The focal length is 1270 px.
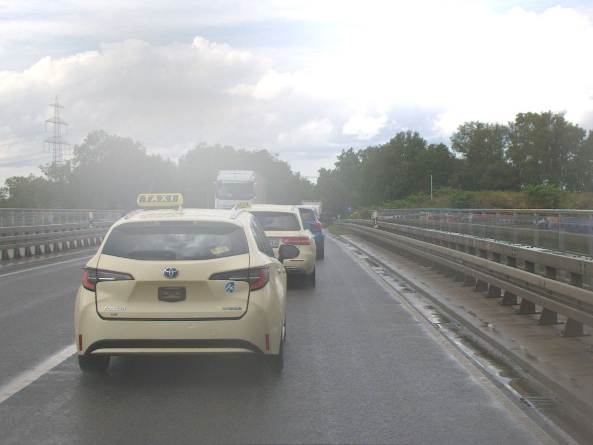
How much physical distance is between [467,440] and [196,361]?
2.65m

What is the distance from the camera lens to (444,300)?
62.5 feet

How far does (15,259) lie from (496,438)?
25.0 m

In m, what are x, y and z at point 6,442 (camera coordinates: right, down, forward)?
(-1.83, 1.38, 8.02)

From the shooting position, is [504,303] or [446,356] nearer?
[446,356]

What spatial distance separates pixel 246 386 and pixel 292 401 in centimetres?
53

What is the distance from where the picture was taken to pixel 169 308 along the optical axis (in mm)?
9923

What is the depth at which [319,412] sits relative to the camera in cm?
916

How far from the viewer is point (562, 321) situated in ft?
47.1

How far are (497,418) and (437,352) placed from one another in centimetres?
403

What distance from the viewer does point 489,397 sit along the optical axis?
1005cm

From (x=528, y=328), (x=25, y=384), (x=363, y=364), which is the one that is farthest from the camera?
(x=528, y=328)

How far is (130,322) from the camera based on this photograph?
393 inches

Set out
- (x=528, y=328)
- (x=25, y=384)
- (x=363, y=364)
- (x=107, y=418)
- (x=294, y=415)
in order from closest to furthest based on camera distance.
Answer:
1. (x=294, y=415)
2. (x=107, y=418)
3. (x=25, y=384)
4. (x=363, y=364)
5. (x=528, y=328)

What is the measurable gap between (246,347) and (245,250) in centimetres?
76

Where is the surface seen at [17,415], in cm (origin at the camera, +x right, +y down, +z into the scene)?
(-198, 136, 903)

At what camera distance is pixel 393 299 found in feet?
64.4

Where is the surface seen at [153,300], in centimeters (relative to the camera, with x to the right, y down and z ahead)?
(-113, 61, 1004)

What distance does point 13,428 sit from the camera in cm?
850

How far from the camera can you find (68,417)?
8.93 metres

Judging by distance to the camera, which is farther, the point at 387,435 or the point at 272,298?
the point at 272,298

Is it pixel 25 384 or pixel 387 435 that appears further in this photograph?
pixel 25 384

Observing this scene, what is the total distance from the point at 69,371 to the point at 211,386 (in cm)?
122
